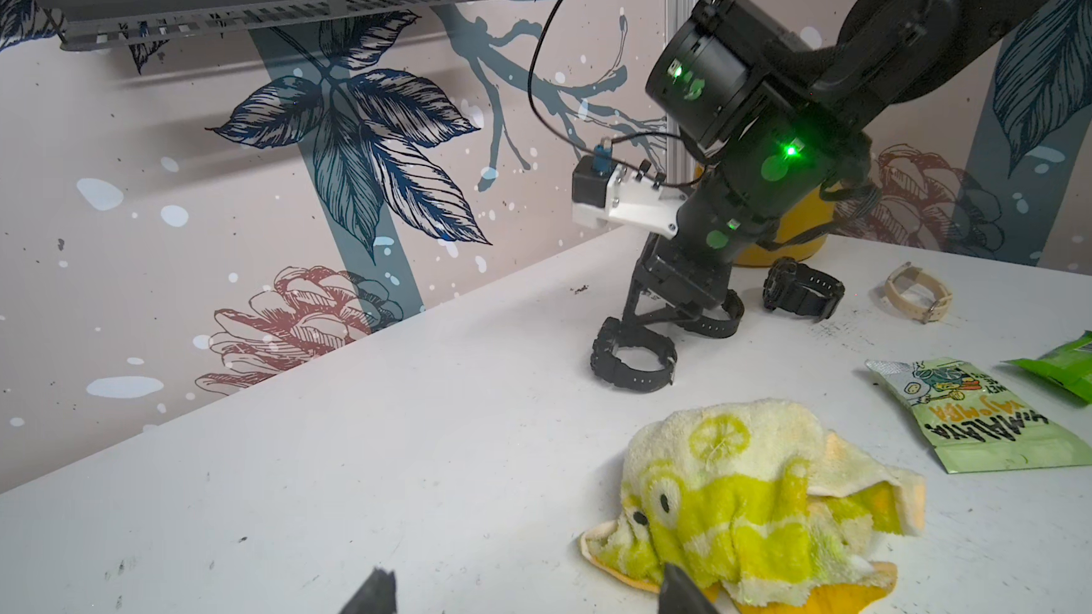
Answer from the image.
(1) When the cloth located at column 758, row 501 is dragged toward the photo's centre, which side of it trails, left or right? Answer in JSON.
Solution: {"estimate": "right"}
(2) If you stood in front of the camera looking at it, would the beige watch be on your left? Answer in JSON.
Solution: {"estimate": "yes"}
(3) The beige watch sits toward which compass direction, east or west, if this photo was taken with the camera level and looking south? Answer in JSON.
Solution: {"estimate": "west"}
